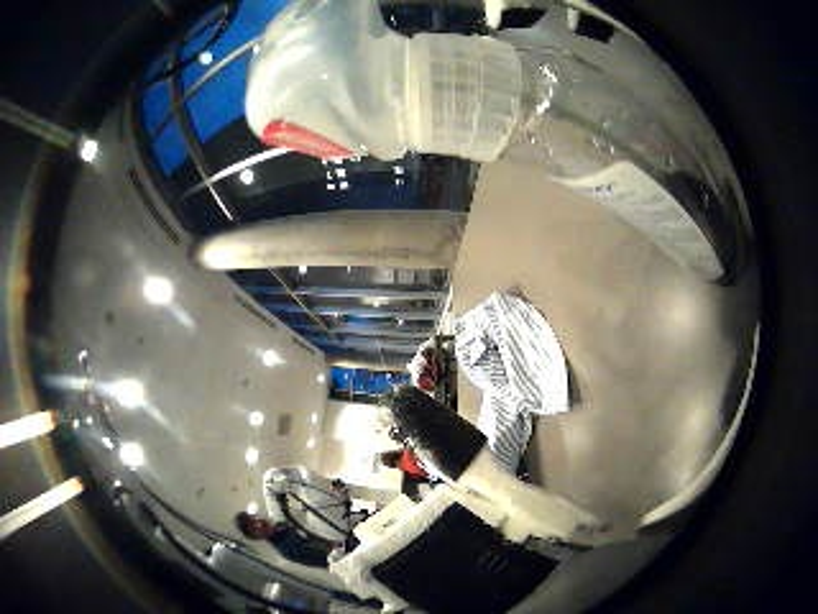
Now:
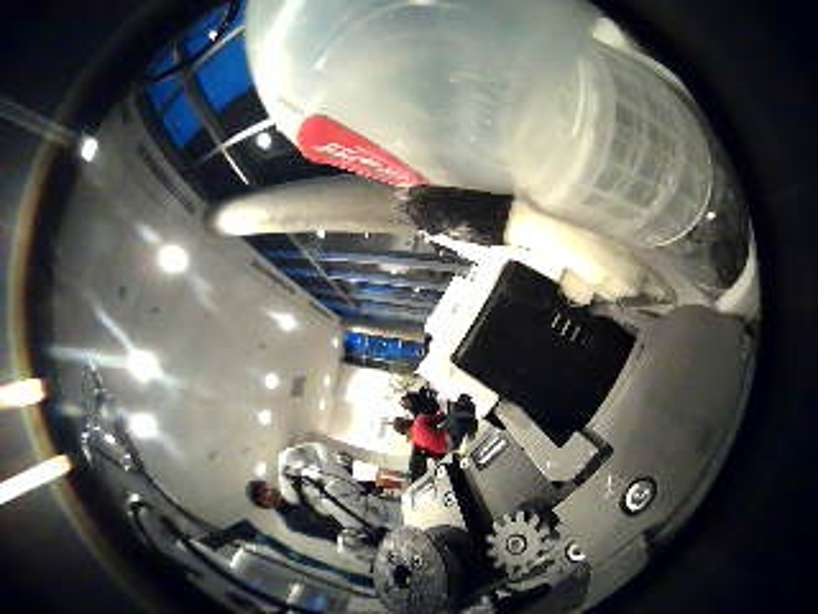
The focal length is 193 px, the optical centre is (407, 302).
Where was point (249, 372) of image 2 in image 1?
[233, 408]
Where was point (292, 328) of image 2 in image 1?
[275, 364]
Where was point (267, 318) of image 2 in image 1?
[249, 354]
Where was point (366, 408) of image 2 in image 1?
[357, 444]
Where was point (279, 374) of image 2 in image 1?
[265, 412]
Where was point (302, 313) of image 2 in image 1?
[285, 349]
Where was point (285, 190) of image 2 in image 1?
[266, 227]
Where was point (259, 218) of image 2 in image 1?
[241, 253]
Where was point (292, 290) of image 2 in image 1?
[274, 326]
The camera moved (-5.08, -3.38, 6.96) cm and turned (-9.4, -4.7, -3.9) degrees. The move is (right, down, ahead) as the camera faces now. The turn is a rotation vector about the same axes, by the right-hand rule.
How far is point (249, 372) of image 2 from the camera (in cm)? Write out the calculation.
Same point in image 1: (233, 408)
Lens distortion: too large to triangulate
Depth ≈ 303.5 cm
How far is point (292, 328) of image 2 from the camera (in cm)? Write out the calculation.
Same point in image 1: (275, 364)
Lens distortion: too large to triangulate
Depth ≈ 442.1 cm
